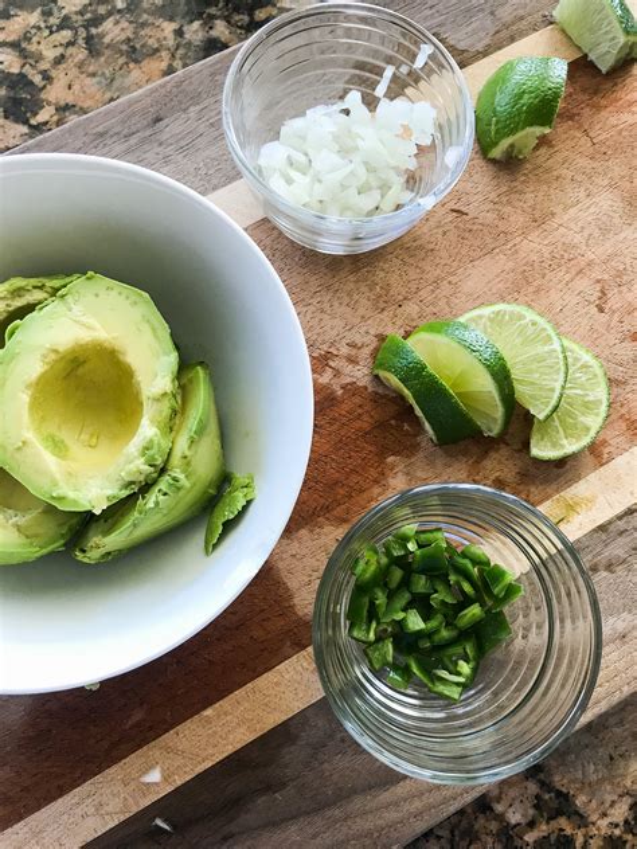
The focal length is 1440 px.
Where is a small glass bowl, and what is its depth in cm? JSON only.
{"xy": [507, 675], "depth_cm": 47.0}
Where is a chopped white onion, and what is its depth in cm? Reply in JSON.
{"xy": [350, 155], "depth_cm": 49.0}
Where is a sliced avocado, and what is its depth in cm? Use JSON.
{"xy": [172, 482], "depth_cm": 40.3}
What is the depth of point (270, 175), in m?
0.487
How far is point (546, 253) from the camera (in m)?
0.498
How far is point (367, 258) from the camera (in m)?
0.492
